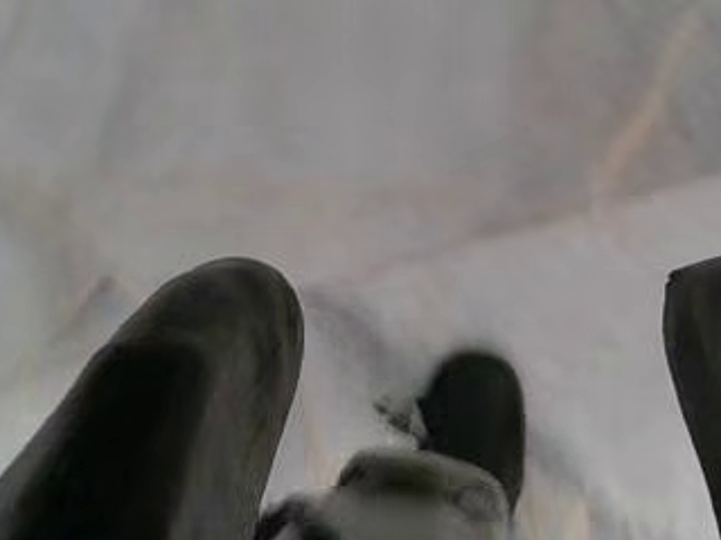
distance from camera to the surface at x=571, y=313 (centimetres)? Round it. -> 64 centimetres
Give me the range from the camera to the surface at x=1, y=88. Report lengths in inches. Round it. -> 29 inches
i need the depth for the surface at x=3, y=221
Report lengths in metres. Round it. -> 0.73 metres
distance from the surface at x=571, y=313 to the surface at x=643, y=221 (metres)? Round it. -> 0.08 metres
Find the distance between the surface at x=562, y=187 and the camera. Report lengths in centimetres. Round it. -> 64 centimetres
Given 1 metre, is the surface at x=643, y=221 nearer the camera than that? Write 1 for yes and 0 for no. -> 1
